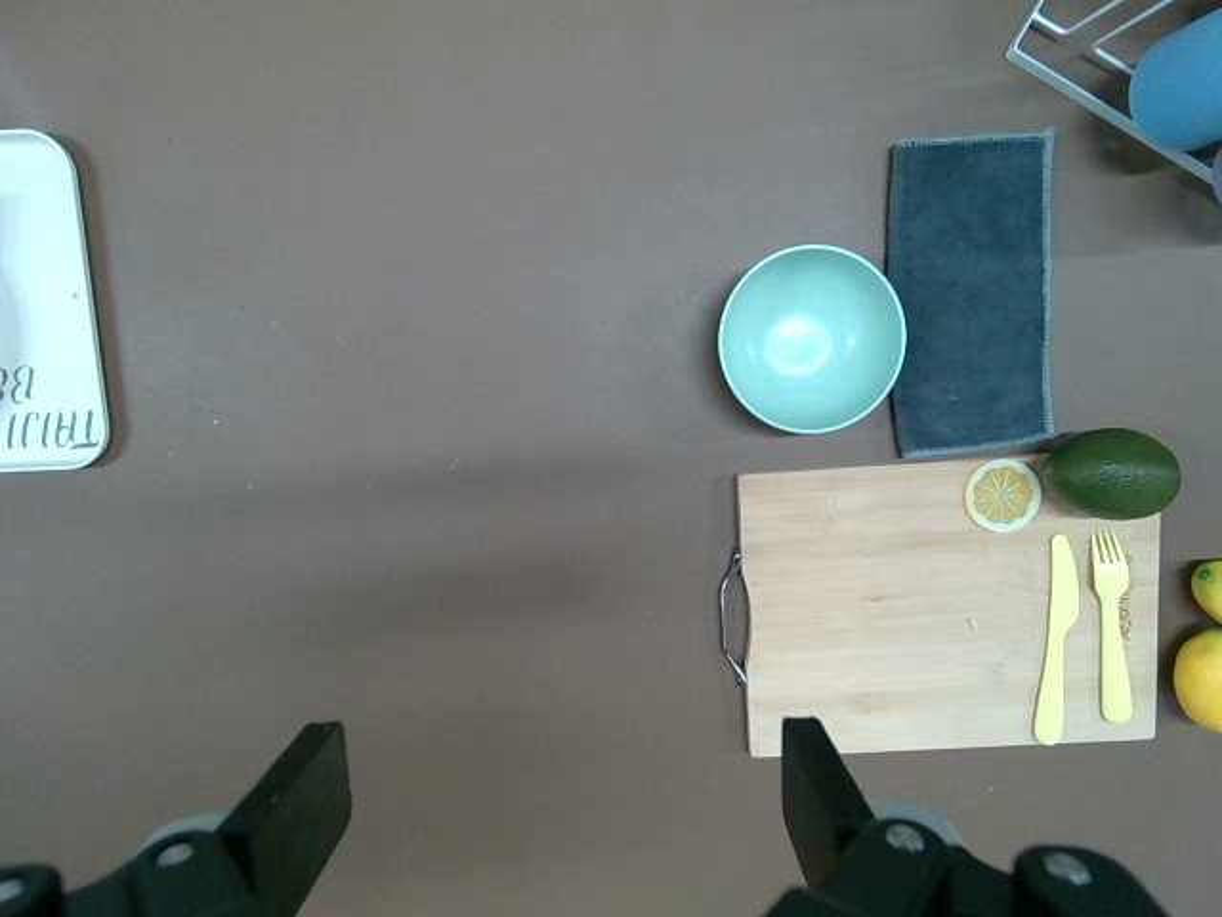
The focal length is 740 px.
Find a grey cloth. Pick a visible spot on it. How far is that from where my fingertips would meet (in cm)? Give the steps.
Where the fingertips would meet: at (566, 730), depth ≈ 16.4 cm
Grey cloth: at (969, 247), depth ≈ 55.9 cm
Ahead = object depth − fingertip depth = 55.9 − 16.4 = 39.5 cm
Right of the fingertips ≈ 28.0 cm
Down from the fingertips ≈ -22.3 cm
Total distance = √(ahead² + right² + down²) = √(39.5² + 28.0² + (-22.3)²) = 53.3 cm
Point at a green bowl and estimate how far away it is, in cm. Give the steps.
Location: (812, 335)
Edge pixels: (718, 339), (905, 339)
Span in pixels = 905 − 718 = 187 px
Real span ≈ 13.3 cm
Depth = focal length × real span / span in pixels = 740 × 13.3 / 187 = 52.6 cm
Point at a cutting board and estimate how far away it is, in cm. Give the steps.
Location: (898, 616)
Edge pixels: (750, 612), (1156, 596)
Span in pixels = √((1156 − 750)² + (612 − 596)²) = 406 px
Real span ≈ 32.3 cm
Depth = focal length × real span / span in pixels = 740 × 32.3 / 406 = 58.9 cm
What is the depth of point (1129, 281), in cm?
56.3
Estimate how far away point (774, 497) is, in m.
0.579
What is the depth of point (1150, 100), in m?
0.497
